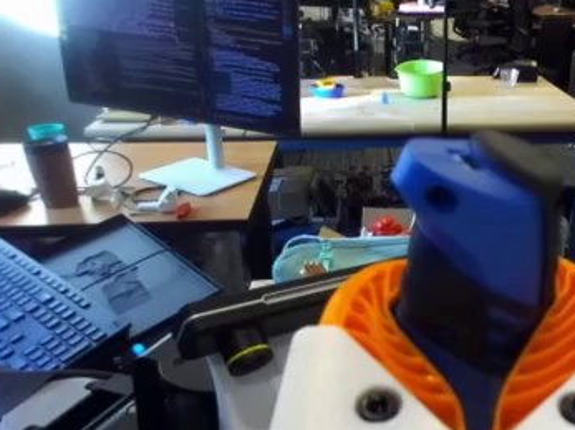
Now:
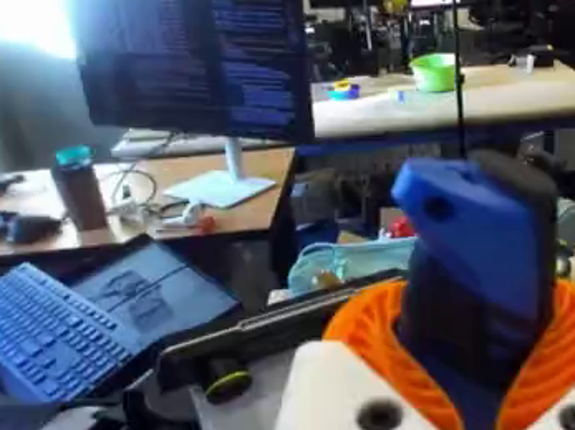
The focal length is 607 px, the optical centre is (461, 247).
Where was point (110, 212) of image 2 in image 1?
[82, 192]
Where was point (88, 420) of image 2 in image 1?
[81, 391]
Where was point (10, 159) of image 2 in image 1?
out of view
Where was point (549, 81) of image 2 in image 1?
[531, 96]
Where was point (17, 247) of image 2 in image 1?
out of view
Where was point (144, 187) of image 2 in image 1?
[120, 169]
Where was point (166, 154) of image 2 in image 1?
[143, 138]
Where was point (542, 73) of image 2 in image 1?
[525, 88]
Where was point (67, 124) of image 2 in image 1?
[37, 101]
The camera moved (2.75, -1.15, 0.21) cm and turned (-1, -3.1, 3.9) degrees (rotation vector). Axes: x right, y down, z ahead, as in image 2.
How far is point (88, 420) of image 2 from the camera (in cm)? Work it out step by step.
In image 1: (81, 391)
Lens distortion: small
With the camera's turn undone = (81, 391) rotated by (1, 3.1, -3.9) degrees = (137, 399)
Shift in x = 137 − 88 = 49 px
Pixels from centre = 137 − 461 = -324 px
Depth = (focal length × move right − pixels from centre × move ahead) ÷ shift = (607 × 2.75 − (-324) × 0.21) ÷ 49 = (1669.25 − (-68.04)) ÷ 49 = 1737.29 ÷ 49 = 35.5 cm
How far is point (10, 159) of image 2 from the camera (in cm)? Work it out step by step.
In image 1: out of view, so can't triangulate
Depth ≈ 244.9 cm
